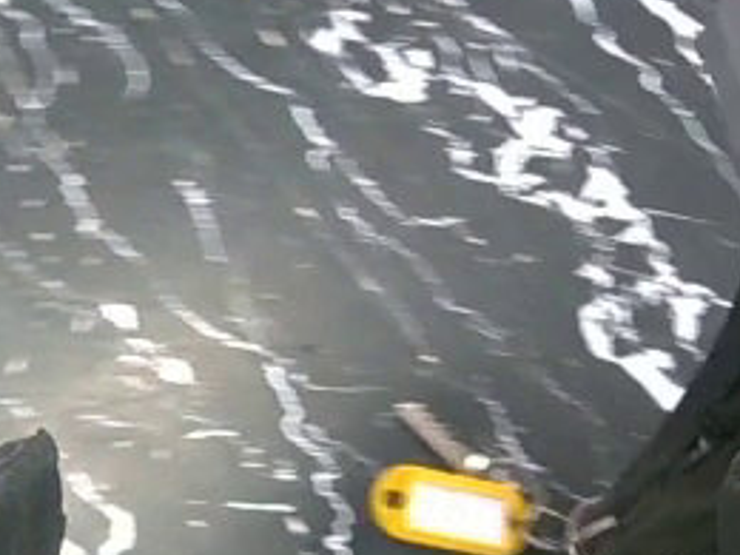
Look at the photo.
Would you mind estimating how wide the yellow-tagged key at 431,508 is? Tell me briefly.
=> From the image, the width of the yellow-tagged key at 431,508 is estimated at 0.023 meters.
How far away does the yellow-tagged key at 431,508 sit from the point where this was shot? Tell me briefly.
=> The estimated depth of the yellow-tagged key at 431,508 from the camera is 0.325 meters.
